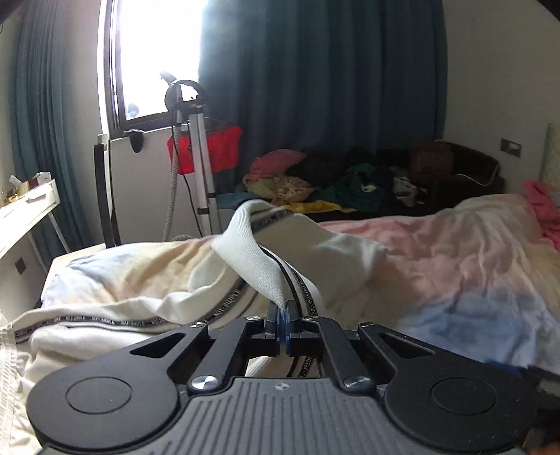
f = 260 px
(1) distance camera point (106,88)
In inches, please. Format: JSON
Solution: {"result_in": 44.4}
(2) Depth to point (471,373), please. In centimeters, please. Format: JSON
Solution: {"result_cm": 5.3}
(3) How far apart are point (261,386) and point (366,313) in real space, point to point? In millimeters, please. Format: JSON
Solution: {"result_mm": 373}
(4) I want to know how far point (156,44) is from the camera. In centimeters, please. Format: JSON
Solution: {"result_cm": 109.3}
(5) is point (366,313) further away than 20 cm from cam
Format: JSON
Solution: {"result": true}
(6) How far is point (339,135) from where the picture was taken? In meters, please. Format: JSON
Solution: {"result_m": 1.493}
